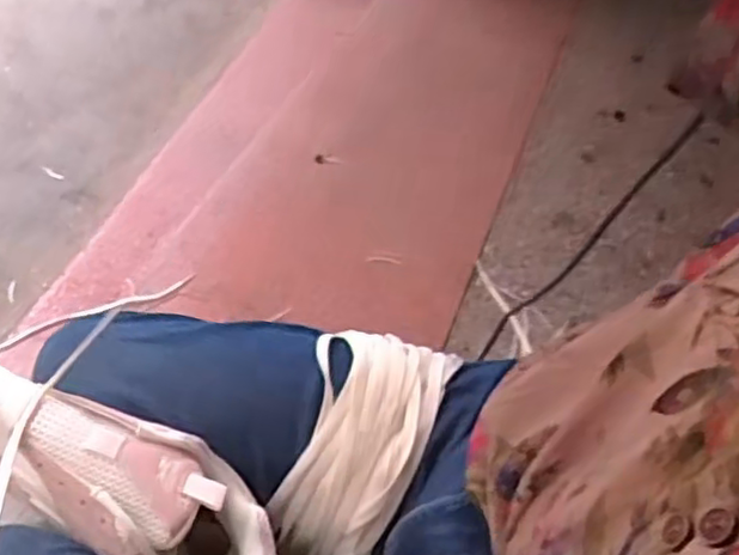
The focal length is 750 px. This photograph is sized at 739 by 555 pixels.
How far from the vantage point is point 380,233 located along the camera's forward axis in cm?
123.0

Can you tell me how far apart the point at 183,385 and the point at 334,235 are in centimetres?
72.4

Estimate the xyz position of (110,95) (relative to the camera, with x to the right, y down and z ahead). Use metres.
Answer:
(-0.429, -0.303, 1.179)

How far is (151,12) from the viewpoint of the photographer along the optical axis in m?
1.319

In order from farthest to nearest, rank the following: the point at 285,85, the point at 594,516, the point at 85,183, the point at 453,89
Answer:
the point at 453,89
the point at 285,85
the point at 85,183
the point at 594,516

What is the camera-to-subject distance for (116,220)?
105.4 centimetres

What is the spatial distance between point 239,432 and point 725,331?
0.311 meters

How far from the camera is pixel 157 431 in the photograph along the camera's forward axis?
1.449 feet

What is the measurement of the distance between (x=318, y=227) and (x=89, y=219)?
35.5 cm

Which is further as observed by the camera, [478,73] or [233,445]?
[478,73]

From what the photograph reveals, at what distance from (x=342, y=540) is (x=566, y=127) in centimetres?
109.5

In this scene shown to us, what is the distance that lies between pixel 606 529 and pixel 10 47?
1.239 metres

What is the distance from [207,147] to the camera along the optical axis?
1213 millimetres

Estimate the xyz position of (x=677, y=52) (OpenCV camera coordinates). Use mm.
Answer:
(590, -452, 1631)

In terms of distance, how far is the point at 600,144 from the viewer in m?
1.446

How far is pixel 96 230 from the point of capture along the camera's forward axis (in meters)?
1.048

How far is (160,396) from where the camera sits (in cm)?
47.9

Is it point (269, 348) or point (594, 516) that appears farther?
point (269, 348)

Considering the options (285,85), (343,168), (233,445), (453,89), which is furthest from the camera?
(453,89)

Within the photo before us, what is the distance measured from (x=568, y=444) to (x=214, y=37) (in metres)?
1.220

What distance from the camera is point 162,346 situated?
19.31 inches

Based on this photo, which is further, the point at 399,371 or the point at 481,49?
the point at 481,49

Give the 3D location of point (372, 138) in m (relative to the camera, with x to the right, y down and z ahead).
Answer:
(-0.003, -0.266, 1.448)
